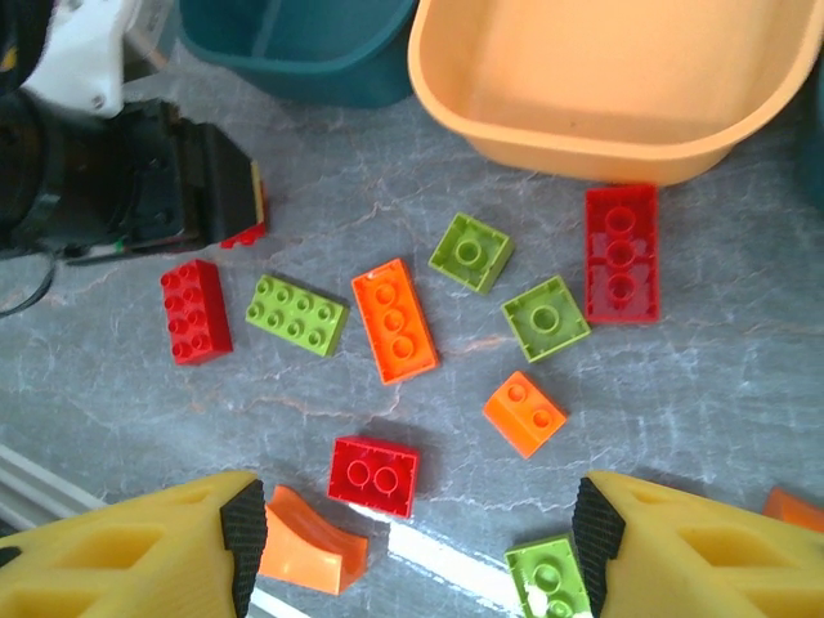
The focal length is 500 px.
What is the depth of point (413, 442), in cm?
27.8
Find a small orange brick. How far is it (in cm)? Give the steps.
Location: (524, 413)
Opposite edges: (497, 389), (547, 439)
Apparent span = sqrt((547 - 497)^2 + (439 - 389)^2) = 71 px
Real span: about 3.1 cm
Distance = focal length * real span / apparent span = 500 * 3.1 / 71 = 21.8 cm
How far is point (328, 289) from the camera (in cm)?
31.1
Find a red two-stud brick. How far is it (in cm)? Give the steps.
Location: (374, 475)
Opposite edges: (367, 506), (379, 441)
Apparent span = sqrt((379 - 367)^2 + (506 - 441)^2) = 66 px
Real span: about 3.5 cm
Distance = focal length * real span / apparent span = 500 * 3.5 / 66 = 26.5 cm
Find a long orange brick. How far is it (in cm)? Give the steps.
Location: (395, 321)
Opposite edges: (376, 269), (412, 376)
Apparent span = sqrt((412 - 376)^2 + (376 - 269)^2) = 113 px
Real span: about 6.5 cm
Distance = focal length * real span / apparent span = 500 * 6.5 / 113 = 28.8 cm
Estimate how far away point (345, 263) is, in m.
0.309
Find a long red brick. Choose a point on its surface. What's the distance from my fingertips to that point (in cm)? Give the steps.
Where the fingertips would meet: at (419, 494), depth: about 9.3 cm
Long red brick: at (622, 252), depth: about 23.6 cm
Forward = object depth - fingertip depth = 23.6 - 9.3 = 14.3 cm
Right of the fingertips: about 9.6 cm
Down from the fingertips: about -6.0 cm
Total distance = sqrt(forward^2 + right^2 + down^2) = sqrt(14.3^2 + 9.6^2 + (-6.0)^2) = 18.2 cm
